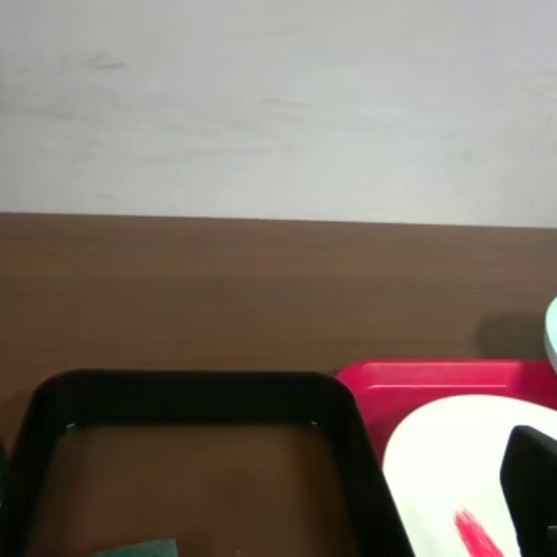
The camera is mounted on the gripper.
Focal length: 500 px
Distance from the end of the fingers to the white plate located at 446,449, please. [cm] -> 27.4
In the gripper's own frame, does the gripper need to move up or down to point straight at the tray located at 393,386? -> down
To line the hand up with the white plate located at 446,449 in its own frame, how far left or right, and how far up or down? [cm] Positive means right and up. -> (12.3, -17.2)
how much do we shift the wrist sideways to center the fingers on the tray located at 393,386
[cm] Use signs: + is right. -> 10.2
